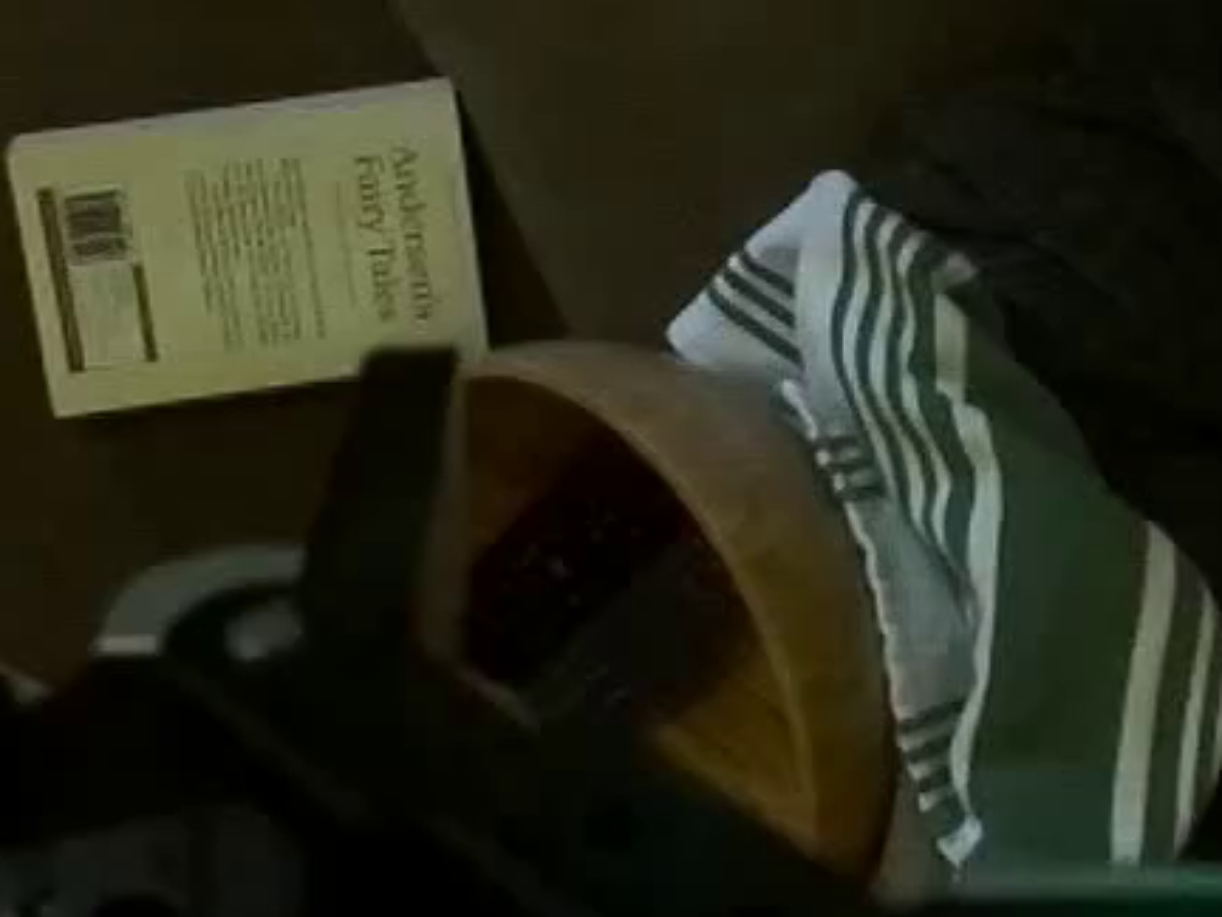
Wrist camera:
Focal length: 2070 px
Query: Which is at a greater distance from the camera, the bowl at (x=776, y=525) or the pale book at (x=250, y=253)? Use a full sentence.
Result: Comparing the pale book at (x=250, y=253) and the bowl at (x=776, y=525), the more distant object is the pale book.
Query: Please check if the pale book at (x=250, y=253)'s width goes beyond 8 cm.
Result: Yes
Query: How long is the pale book at (x=250, y=253) please? Use a full sentence.
Result: Along its longest axis, the pale book at (x=250, y=253) measures 20.4 cm.
